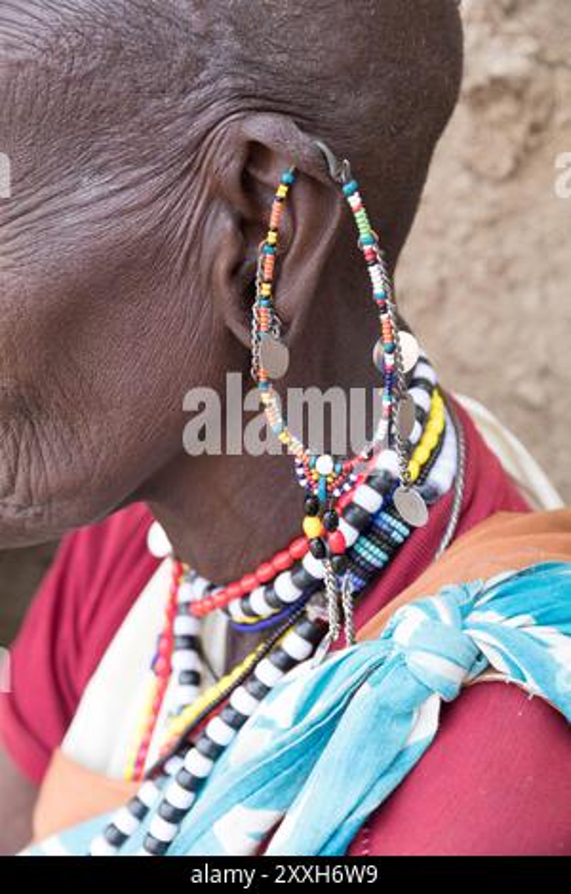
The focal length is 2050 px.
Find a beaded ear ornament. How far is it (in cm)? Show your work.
Pixel: (393, 396)
Endpoints: (320, 145), (351, 636)
Size in pixels = sqrt((351 - 320)^2 + (636 - 145)^2) = 492 px
True size: about 14.0 cm
Depth = focal length * true size / size in pixels = 2050 * 14.0 / 492 = 58.3 cm
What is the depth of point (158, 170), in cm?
56.5
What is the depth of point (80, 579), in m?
0.74
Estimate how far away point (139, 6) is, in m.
0.55
